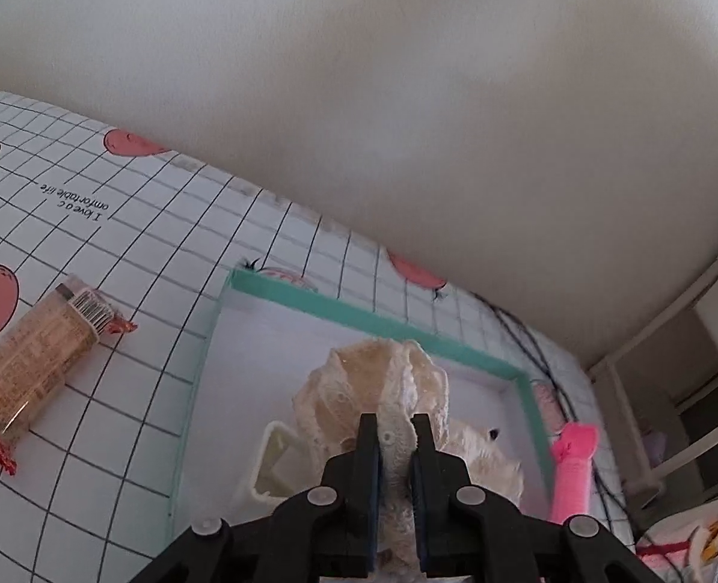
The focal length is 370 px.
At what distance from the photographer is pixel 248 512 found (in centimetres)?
12.6

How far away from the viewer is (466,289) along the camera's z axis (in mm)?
430

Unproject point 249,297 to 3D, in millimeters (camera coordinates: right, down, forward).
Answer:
(-62, 2, 202)

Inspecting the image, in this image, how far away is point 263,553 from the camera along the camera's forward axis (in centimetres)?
5.5

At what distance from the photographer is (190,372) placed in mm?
170

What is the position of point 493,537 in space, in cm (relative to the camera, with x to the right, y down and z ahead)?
(2.5, 4.7, 5.6)

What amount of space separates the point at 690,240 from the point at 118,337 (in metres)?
0.587

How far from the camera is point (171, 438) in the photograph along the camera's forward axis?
143 millimetres

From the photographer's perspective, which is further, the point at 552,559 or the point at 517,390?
the point at 517,390

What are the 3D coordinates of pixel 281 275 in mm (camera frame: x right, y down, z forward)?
(-53, -11, 250)

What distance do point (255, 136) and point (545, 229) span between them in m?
0.322

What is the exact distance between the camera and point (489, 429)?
9.49 inches

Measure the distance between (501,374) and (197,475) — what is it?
0.224 metres

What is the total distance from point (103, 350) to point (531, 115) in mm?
380

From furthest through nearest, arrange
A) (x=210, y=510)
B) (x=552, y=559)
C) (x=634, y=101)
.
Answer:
1. (x=634, y=101)
2. (x=210, y=510)
3. (x=552, y=559)

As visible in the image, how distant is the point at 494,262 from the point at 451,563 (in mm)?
384

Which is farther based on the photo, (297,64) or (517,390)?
(297,64)

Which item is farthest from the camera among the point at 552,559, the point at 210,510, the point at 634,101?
the point at 634,101

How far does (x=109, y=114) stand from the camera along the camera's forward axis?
31.2cm

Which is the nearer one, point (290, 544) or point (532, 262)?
point (290, 544)

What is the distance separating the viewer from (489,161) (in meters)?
0.335

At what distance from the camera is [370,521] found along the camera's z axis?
0.222 feet

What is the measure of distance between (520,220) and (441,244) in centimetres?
9.2
